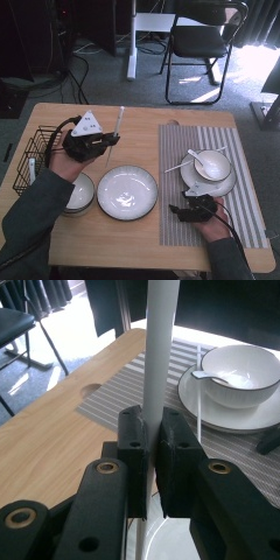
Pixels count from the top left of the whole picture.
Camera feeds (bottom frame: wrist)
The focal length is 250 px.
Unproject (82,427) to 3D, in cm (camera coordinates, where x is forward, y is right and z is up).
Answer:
(42.4, -9.8, -1.3)

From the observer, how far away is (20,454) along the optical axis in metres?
0.395

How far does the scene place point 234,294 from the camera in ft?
4.093

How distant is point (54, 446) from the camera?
0.401 meters

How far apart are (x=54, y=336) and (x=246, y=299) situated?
1394mm

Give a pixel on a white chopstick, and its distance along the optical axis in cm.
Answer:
(158, 350), 7.5 cm

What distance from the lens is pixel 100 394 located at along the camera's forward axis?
477mm

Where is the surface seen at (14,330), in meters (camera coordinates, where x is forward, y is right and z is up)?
(1.169, -0.598, 0.425)

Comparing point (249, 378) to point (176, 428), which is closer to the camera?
point (176, 428)

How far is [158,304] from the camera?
0.069 meters

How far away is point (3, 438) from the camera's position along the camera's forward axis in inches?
16.69

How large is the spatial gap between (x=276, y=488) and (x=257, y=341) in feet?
3.957

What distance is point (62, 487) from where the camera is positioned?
1.146 feet

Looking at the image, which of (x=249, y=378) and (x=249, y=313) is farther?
(x=249, y=313)

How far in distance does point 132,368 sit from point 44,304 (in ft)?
6.607

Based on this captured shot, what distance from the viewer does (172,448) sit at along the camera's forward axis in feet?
0.257

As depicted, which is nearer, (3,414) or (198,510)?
(198,510)

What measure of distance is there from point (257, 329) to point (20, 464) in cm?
130.3
